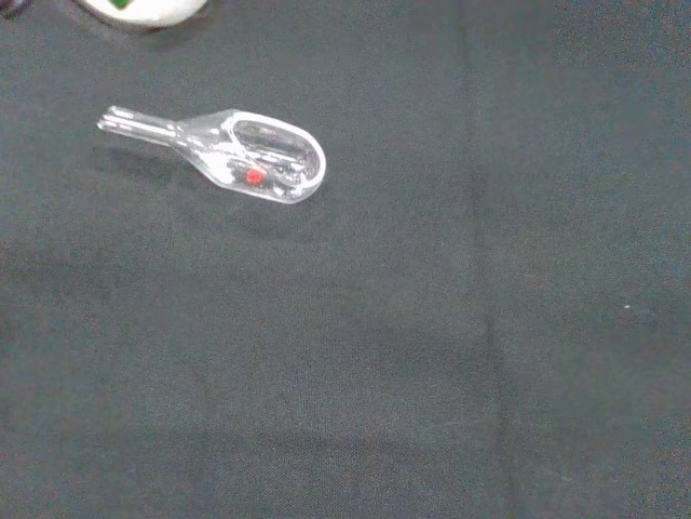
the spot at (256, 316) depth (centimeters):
27.9
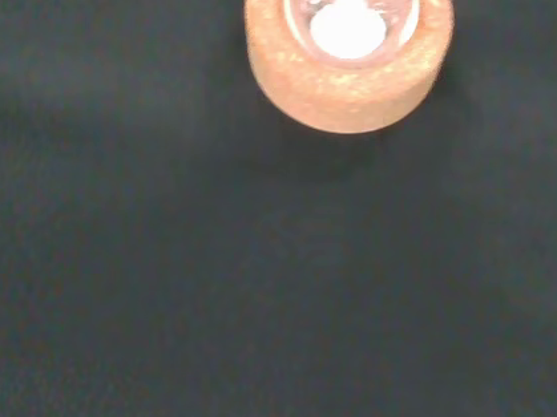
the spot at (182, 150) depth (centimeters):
31.2
